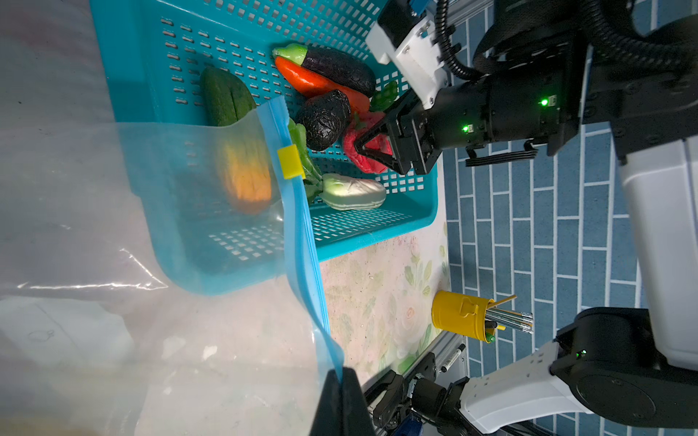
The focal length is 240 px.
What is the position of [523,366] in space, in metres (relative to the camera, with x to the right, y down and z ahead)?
(0.260, 0.169, 0.344)

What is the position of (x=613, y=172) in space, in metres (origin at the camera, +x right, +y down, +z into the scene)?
(0.534, -0.120, 0.476)

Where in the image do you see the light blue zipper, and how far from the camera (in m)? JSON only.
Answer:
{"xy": [302, 225], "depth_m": 0.113}

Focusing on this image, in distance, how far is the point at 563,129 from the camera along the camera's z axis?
0.604 feet

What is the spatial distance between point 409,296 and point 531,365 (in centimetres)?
23.1

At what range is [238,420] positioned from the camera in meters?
0.280

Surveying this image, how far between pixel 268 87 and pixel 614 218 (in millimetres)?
676

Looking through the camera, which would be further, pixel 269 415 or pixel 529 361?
pixel 529 361

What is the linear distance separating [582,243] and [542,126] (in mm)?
510

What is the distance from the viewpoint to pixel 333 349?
0.344ft

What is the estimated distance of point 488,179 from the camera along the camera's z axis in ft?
2.078

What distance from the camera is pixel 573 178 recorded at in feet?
1.700

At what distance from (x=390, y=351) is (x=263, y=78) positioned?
0.472 meters

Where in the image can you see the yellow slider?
(291, 162)

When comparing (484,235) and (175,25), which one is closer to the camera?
(175,25)

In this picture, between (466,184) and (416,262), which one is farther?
(466,184)

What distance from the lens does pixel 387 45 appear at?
21.3 centimetres

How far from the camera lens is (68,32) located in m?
0.183

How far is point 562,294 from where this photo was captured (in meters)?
0.571
